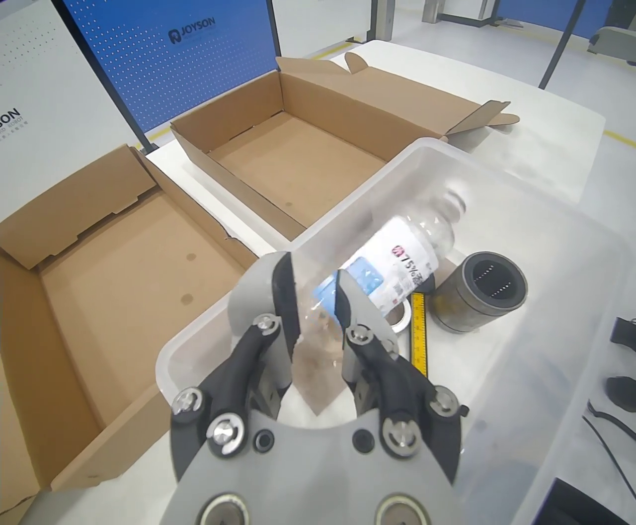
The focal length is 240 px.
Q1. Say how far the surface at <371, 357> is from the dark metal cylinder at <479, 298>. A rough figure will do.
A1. about 133 mm

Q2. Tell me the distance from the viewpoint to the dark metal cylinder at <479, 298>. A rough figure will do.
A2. about 171 mm

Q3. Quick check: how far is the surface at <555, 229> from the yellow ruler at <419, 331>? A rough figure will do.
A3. about 152 mm

